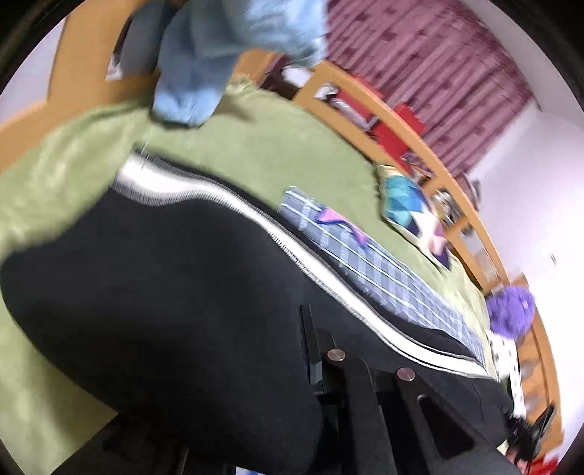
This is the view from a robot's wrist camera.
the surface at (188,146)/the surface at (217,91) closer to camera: The surface at (188,146).
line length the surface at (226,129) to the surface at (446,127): 228.4 centimeters.
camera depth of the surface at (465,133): 165.5 centimeters.
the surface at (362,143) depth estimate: 81.7 centimeters.
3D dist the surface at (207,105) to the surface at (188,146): 10.6 centimeters.
